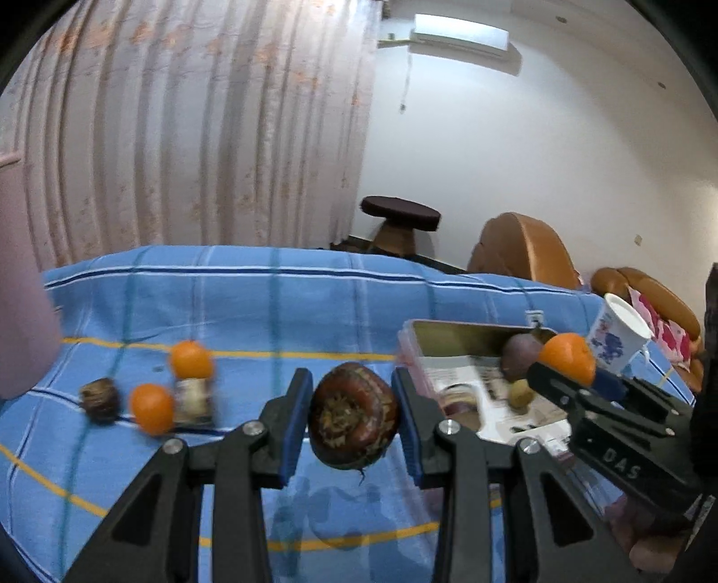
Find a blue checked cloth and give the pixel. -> (269, 305)
